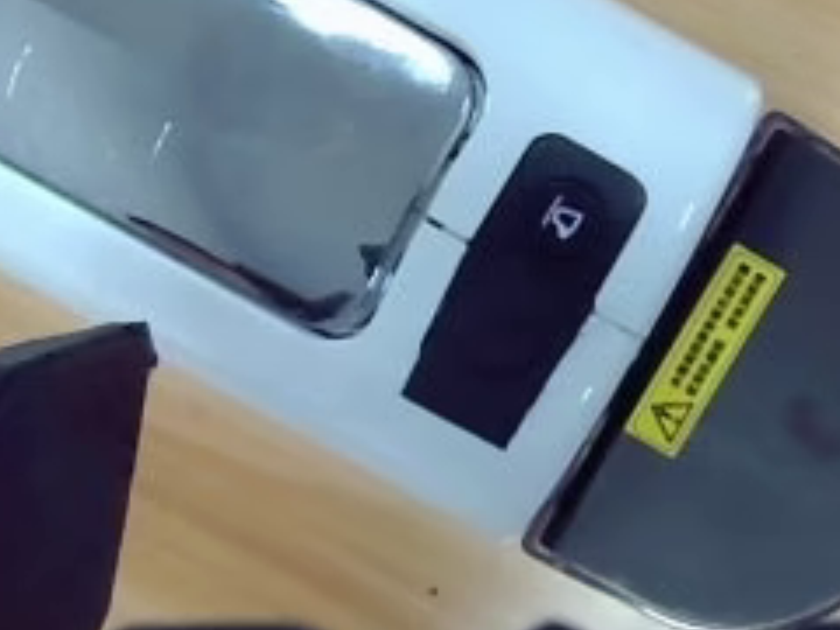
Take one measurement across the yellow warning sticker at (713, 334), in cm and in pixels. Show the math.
Real size ≈ 4.5 cm
Edges: (648, 445), (761, 256)
Apparent size = √((761 - 648)² + (445 - 256)²) = 220 px
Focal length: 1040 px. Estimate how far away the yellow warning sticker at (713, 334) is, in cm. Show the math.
Depth = focal length · real size / apparent size = 1040 · 4.5 / 220 = 21.3 cm
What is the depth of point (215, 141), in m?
0.16
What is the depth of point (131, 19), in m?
0.16
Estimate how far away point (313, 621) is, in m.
0.40
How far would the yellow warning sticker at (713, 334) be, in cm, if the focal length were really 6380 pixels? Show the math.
Depth = focal length · real size / apparent size = 6380 · 4.5 / 220 = 130.5 cm
